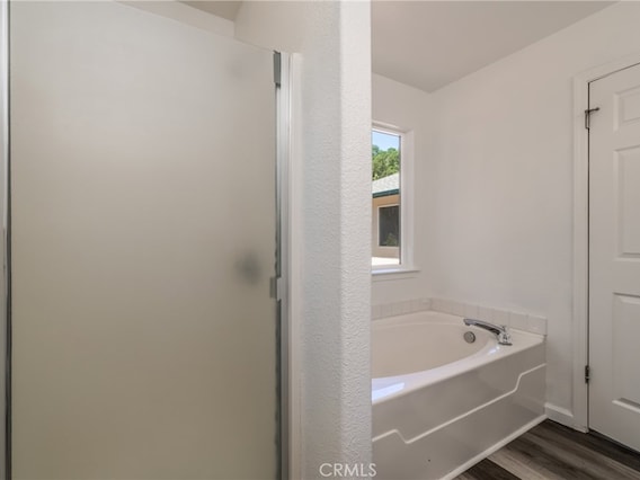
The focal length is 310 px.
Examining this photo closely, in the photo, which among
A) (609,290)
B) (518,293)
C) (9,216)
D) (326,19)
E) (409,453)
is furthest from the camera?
(518,293)

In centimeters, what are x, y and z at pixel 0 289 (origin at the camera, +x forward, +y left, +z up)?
(74, 75, -12)

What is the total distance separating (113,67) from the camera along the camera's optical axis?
0.83 meters

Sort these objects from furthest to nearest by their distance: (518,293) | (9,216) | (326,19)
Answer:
(518,293), (326,19), (9,216)

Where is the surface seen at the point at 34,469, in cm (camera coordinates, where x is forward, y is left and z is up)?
(79, 71, -57)

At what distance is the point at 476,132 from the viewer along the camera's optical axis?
232 centimetres

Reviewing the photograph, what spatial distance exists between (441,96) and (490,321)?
5.96 feet

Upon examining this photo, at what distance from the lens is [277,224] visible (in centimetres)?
107

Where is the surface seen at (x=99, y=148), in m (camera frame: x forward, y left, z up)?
(0.82, 0.57, 0.24)

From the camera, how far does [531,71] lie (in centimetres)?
200

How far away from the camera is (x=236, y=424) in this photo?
1023mm

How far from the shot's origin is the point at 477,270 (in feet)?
7.66

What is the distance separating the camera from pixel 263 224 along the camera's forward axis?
3.43 feet

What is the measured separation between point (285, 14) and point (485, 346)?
2075mm

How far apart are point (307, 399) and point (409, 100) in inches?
92.9

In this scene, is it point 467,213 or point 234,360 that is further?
point 467,213

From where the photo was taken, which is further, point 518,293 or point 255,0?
point 518,293

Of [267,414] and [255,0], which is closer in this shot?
[267,414]

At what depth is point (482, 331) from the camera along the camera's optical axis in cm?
212

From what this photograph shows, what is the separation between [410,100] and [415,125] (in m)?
0.20

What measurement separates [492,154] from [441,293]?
1.15m

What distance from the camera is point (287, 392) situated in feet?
3.58

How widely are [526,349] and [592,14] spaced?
192 cm
